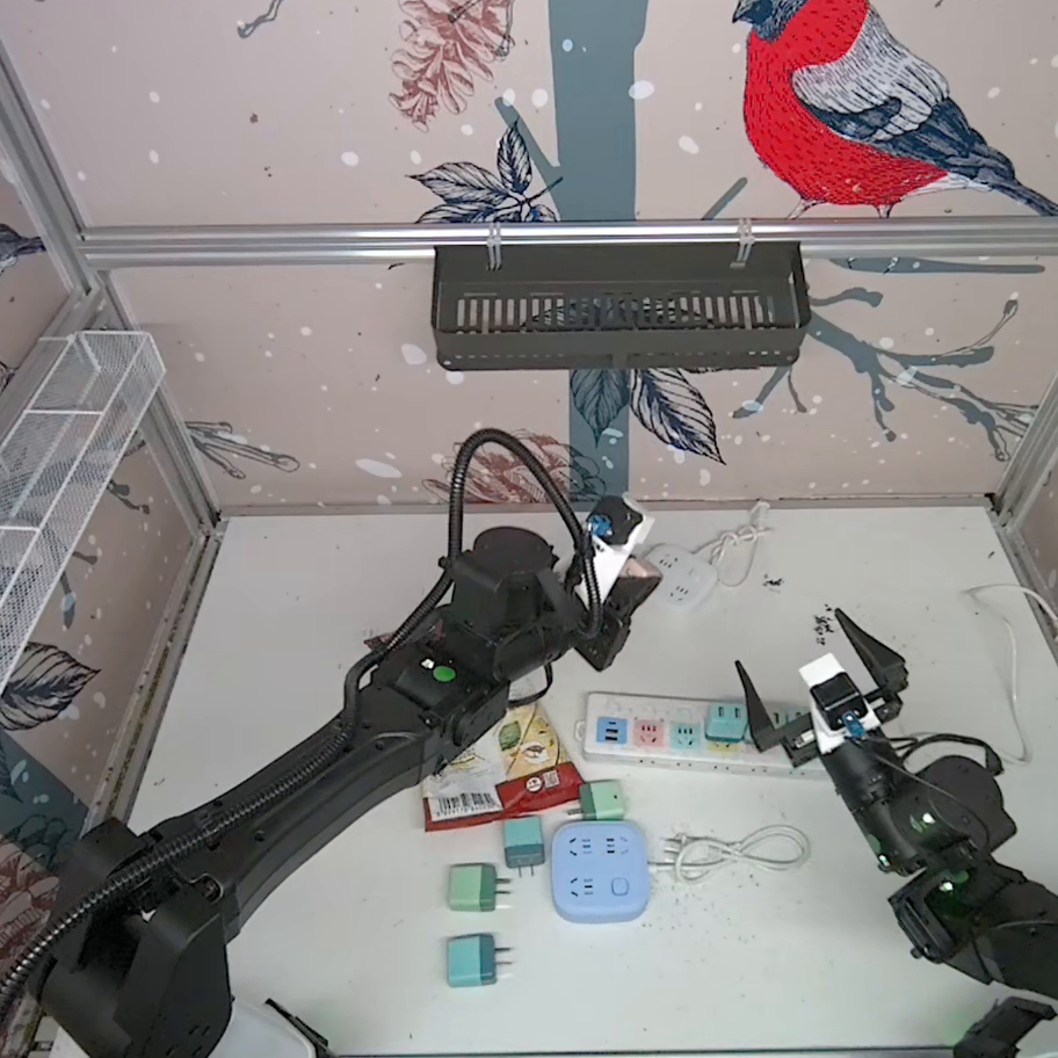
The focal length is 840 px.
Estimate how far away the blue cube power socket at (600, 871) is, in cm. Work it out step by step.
Opposite edges: (550, 871), (651, 871)
Actual size ≈ 10.6 cm
Apparent size = 651 − 550 = 101 px
Depth = focal length × actual size / apparent size = 840 × 10.6 / 101 = 88.2 cm
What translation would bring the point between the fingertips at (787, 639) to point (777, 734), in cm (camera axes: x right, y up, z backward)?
-2.4, -7.4, 6.0
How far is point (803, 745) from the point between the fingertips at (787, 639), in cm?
10.2
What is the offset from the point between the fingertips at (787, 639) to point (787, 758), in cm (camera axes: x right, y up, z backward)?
-1.5, -9.4, 5.6
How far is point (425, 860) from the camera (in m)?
0.894
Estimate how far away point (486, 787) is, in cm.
93.7
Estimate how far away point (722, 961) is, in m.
0.839
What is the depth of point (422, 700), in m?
0.583
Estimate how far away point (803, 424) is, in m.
1.177
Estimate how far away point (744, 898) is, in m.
0.875
